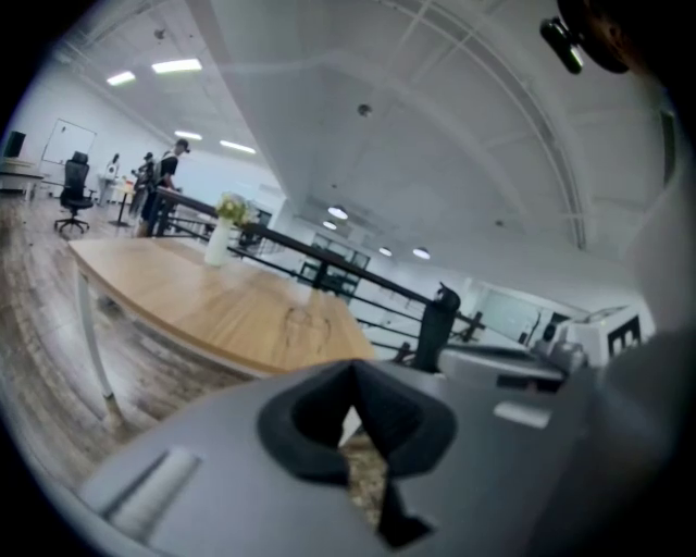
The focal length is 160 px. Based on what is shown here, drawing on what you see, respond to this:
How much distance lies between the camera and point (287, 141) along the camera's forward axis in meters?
2.27

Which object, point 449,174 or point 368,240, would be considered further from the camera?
point 368,240

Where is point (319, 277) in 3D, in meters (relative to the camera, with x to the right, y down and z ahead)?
(-0.226, 0.005, 1.199)

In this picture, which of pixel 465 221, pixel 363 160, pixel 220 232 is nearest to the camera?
pixel 220 232

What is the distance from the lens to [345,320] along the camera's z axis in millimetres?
775

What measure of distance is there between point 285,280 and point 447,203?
4.22 metres

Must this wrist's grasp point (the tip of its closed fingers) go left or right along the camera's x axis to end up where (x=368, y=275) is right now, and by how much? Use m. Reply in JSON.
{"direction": "right", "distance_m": 0.139}

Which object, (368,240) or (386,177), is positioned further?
(368,240)

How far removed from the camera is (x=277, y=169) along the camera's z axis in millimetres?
2784

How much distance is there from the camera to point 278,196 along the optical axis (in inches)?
185.63

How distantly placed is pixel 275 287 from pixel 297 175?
399.8 cm

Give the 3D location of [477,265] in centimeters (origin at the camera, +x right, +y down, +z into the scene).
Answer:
(468.1, -41.3, 509.3)

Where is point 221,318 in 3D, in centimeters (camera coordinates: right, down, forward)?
(-34.3, 11.0, 36.6)

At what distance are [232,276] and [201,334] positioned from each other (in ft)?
1.46

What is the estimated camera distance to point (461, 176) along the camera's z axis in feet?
8.49

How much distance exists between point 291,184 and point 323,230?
3519 millimetres

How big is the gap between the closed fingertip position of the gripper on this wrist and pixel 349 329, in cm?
61.0

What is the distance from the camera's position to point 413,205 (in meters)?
4.14

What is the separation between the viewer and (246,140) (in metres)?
3.26

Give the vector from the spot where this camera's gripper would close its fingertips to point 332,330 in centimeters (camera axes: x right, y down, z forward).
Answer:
(-7.5, 15.1, 50.4)

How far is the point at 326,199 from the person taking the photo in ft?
18.27

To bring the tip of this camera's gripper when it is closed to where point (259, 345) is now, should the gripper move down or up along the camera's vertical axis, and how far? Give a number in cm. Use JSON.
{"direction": "down", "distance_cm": 11.2}

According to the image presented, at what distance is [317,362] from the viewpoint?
389 millimetres

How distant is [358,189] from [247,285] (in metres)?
4.60

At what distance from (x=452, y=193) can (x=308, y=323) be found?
4109 millimetres

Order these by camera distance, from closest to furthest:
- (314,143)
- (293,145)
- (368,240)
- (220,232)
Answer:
(220,232) → (293,145) → (314,143) → (368,240)

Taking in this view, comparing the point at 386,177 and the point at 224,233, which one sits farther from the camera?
the point at 386,177
